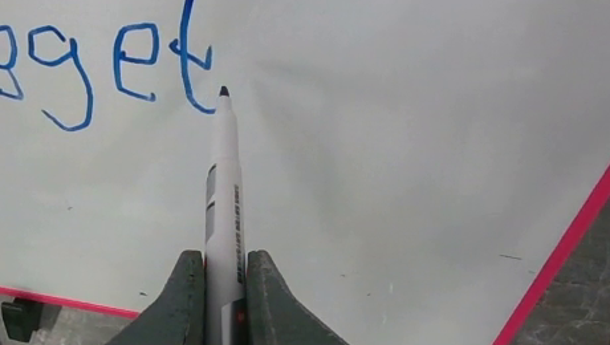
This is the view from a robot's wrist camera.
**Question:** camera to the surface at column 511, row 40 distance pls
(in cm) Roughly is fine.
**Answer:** It's 19 cm away.

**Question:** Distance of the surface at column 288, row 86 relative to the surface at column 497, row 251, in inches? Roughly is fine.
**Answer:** approx 5 in

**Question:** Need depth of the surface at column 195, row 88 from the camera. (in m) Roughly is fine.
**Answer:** 0.21 m from the camera.

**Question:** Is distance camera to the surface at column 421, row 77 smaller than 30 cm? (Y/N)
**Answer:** Y

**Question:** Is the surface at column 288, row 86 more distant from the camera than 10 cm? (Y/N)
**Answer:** Y

